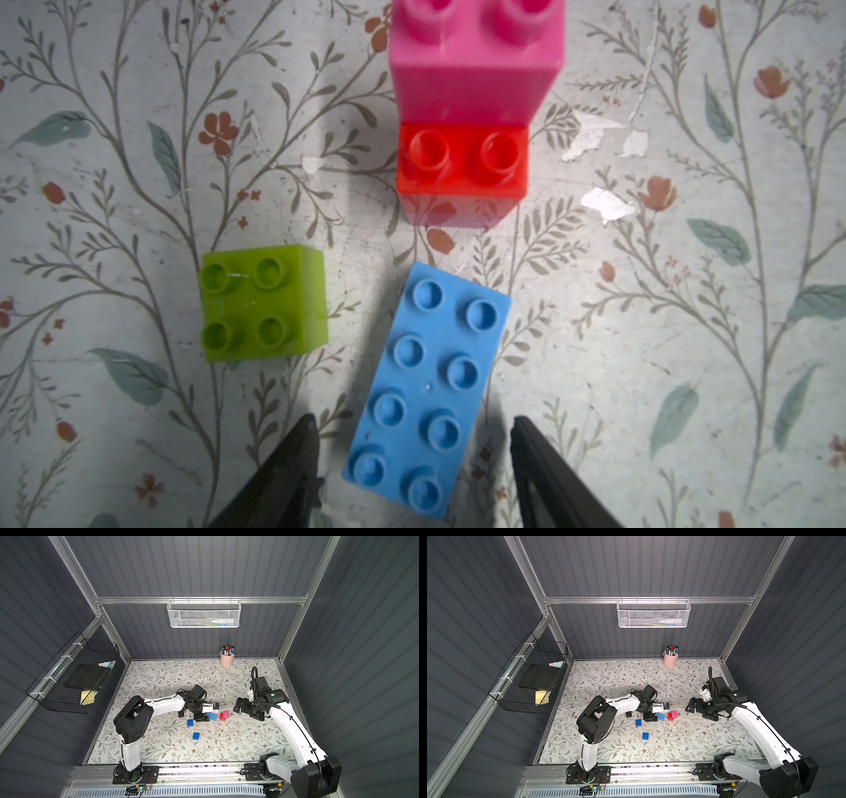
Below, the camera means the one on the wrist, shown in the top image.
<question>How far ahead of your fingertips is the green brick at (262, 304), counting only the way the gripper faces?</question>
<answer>0.5 in</answer>
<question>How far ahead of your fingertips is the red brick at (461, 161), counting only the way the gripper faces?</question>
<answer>0.4 in</answer>
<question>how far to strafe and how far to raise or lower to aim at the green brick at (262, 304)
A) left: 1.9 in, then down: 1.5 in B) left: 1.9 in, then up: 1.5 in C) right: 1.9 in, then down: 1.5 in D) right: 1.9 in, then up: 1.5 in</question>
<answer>B) left: 1.9 in, then up: 1.5 in</answer>
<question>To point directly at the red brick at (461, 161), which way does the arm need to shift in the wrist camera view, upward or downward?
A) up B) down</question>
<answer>A) up</answer>
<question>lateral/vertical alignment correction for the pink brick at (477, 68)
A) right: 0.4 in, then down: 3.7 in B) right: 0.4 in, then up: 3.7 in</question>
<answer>B) right: 0.4 in, then up: 3.7 in</answer>
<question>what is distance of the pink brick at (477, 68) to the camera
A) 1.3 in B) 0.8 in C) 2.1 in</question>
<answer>C) 2.1 in</answer>
